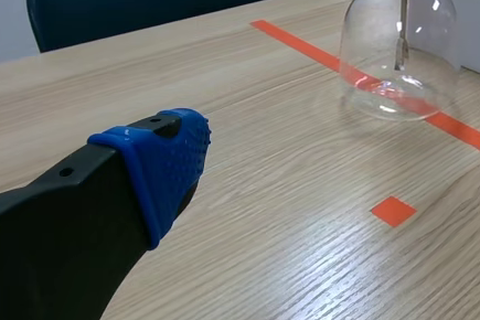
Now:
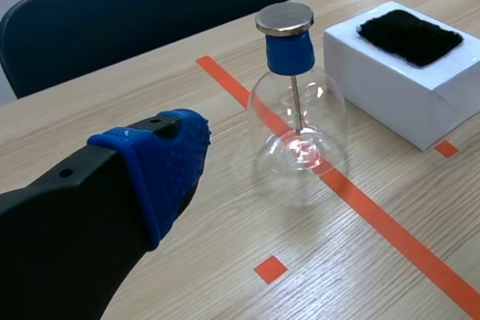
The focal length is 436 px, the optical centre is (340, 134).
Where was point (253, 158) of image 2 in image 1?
[338, 102]
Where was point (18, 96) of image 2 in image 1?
[43, 50]
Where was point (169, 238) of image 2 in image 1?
[246, 179]
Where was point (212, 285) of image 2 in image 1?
[316, 228]
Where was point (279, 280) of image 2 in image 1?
[408, 223]
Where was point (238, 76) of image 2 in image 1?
[302, 35]
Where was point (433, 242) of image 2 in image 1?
out of view
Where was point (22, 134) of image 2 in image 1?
[51, 80]
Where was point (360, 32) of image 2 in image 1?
out of view
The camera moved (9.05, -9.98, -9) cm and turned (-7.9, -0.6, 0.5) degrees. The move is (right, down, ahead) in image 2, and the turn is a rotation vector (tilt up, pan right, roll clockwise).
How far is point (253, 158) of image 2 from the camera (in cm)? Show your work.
In image 1: (338, 102)
Lens distortion: small
Without the rotation = (338, 102) rotated by (7.9, 0.6, -0.5) degrees = (342, 41)
Disparity in y = 41 - 158 = -117 px
Pixels from centre = 41 - 134 = -93 px
Depth = (focal length × move down - pixels from centre × move ahead) / disparity = (436 × (-9.98) - (-93) × (-9)) / (-117) = (-4351.28 - 837) / (-117) = -5188.28 / (-117) = 44.3 cm
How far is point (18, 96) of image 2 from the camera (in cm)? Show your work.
In image 1: (43, 50)
Lens distortion: too large to triangulate
Depth ≈ 54.8 cm
